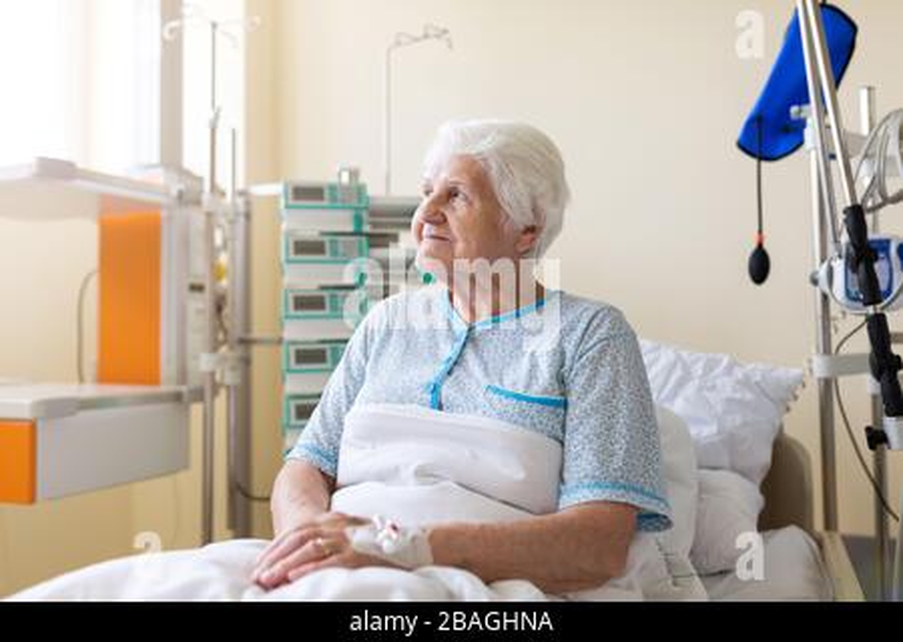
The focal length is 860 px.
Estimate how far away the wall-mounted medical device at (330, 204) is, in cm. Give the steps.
Edge pixels: (280, 200), (369, 200)
Real size ≈ 22.2 cm
Size in the image = 369 − 280 = 89 px
Distance = focal length × real size / size in the image = 860 × 22.2 / 89 = 214.5 cm
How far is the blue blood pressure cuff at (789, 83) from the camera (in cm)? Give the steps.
Edge pixels: (835, 6), (765, 162)
Real size ≈ 32.7 cm
Size in the image = √((835 − 765)² + (162 − 6)²) = 171 px
Distance = focal length × real size / size in the image = 860 × 32.7 / 171 = 164.5 cm
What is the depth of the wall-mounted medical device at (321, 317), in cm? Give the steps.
Edge pixels: (281, 302), (373, 302)
Real size ≈ 23.2 cm
Size in the image = 373 − 281 = 92 px
Distance = focal length × real size / size in the image = 860 × 23.2 / 92 = 216.9 cm
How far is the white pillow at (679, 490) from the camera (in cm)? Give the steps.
Edge pixels: (675, 413), (682, 556)
Real size ≈ 23.1 cm
Size in the image = √((682 − 675)² + (556 − 413)²) = 143 px
Distance = focal length × real size / size in the image = 860 × 23.1 / 143 = 138.9 cm
